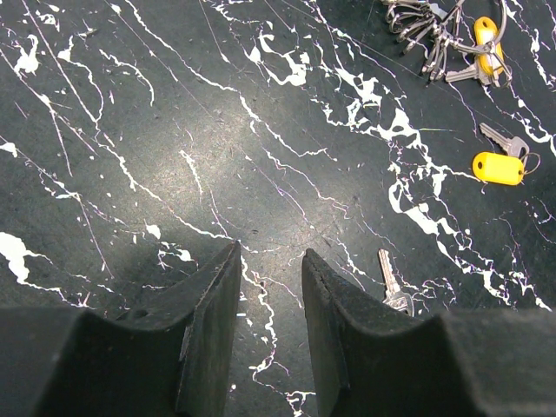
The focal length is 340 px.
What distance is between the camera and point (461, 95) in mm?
261

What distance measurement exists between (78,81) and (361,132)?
175 millimetres

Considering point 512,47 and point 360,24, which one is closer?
point 360,24

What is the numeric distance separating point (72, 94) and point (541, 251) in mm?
355

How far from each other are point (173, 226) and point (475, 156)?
9.04 inches

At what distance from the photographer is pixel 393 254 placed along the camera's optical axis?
0.234m

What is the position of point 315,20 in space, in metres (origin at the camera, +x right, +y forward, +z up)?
(0.030, 0.228, 0.129)

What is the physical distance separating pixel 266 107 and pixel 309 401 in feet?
0.610

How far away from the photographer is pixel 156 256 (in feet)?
0.621

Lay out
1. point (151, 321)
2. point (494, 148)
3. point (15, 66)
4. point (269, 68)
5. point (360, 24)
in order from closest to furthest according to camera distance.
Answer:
point (151, 321) → point (15, 66) → point (269, 68) → point (360, 24) → point (494, 148)

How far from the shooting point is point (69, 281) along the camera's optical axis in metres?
0.176

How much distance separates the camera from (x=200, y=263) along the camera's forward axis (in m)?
0.196

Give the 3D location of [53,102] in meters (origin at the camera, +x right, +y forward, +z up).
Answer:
(-0.116, 0.179, 0.057)

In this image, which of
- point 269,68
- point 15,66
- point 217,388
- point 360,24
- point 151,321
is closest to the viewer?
point 151,321

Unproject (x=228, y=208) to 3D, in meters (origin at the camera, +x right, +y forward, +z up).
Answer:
(-0.026, 0.203, 0.001)

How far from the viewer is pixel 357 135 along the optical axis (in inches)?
9.13

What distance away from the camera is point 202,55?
0.670 feet

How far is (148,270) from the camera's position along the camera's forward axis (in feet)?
0.616

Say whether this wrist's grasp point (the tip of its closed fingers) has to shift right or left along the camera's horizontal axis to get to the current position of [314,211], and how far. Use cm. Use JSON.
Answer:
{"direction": "right", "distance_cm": 2.9}

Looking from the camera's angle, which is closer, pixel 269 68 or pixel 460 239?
pixel 269 68

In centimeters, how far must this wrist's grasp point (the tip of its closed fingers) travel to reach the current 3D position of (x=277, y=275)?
6.4

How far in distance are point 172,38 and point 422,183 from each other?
192 millimetres

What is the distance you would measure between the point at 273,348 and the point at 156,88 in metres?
0.168

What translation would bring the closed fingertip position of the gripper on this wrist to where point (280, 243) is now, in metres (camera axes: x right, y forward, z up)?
(0.007, 0.062, -0.001)

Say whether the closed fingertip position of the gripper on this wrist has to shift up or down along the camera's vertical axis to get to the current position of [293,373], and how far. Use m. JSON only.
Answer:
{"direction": "down", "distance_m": 0.081}

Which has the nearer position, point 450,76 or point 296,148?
point 296,148

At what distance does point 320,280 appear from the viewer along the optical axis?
0.102 m
